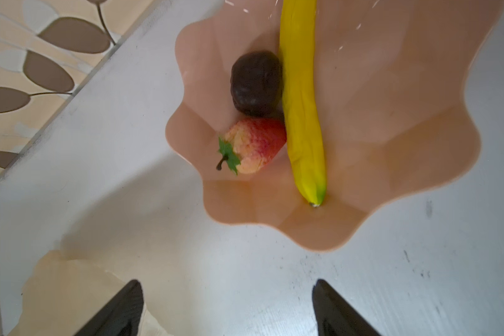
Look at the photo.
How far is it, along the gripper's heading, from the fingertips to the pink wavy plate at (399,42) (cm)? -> Around 13.1 cm forward.
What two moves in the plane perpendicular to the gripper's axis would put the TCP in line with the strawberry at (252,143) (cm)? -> Move the gripper 2.5 cm right and 2.3 cm up.
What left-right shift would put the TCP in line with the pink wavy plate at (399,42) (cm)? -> Approximately 14.1 cm right.
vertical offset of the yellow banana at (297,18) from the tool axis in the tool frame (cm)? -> The gripper should go 11.8 cm up.
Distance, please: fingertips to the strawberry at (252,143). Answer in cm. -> Approximately 12.8 cm.
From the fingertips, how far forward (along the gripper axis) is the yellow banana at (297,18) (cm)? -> 16.0 cm.
